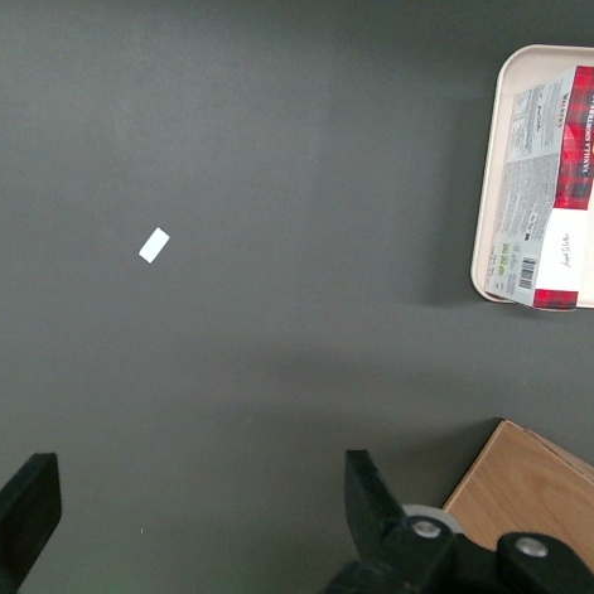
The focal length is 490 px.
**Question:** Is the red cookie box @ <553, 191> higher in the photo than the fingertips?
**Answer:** Yes.

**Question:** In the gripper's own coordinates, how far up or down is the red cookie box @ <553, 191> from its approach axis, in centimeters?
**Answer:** Shift 10.1 cm up.

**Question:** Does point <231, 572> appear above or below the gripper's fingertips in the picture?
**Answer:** In the picture, point <231, 572> is below the gripper's fingertips.

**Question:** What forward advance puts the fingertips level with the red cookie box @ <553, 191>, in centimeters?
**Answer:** 28.0 cm forward.

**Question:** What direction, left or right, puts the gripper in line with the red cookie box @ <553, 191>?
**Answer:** Right, as far as I can tell.

